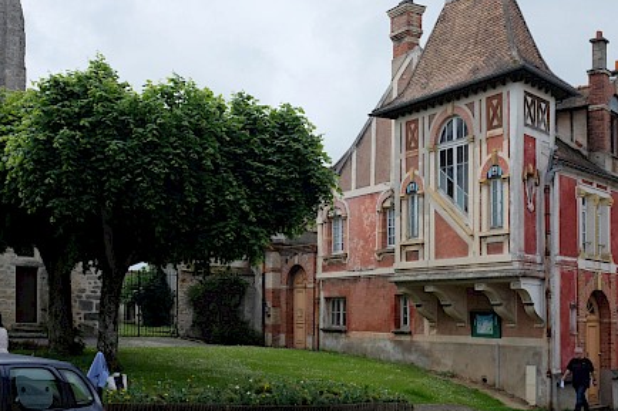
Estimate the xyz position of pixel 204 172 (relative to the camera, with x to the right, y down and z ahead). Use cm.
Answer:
(-223, -70, 1974)

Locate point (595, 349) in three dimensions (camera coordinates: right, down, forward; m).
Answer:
(8.40, 4.21, 26.76)

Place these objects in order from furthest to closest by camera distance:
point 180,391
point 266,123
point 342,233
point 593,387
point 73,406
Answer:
point 342,233
point 593,387
point 266,123
point 180,391
point 73,406

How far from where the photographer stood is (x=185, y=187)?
19.2m

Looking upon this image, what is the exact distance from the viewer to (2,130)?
20.8 metres

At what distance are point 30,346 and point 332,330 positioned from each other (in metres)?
10.3

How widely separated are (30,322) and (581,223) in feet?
68.2

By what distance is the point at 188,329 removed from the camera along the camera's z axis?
35.2 metres

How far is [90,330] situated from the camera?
1419 inches

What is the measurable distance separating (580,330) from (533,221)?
142 inches

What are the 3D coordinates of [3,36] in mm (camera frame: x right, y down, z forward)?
(-13775, -7655, 41993)

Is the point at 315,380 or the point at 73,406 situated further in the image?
the point at 315,380

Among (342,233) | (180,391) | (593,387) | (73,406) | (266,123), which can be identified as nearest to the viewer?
(73,406)

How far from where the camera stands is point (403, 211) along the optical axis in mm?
26780

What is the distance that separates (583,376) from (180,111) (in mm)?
12142

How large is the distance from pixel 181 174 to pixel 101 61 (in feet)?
10.2

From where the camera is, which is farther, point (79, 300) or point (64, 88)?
point (79, 300)

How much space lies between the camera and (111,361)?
20956 millimetres

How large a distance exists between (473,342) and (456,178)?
4.63 metres

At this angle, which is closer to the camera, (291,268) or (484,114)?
(484,114)

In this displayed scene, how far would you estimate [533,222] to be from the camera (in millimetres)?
23811

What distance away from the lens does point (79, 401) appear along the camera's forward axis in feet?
31.9

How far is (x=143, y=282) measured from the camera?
41.6 meters
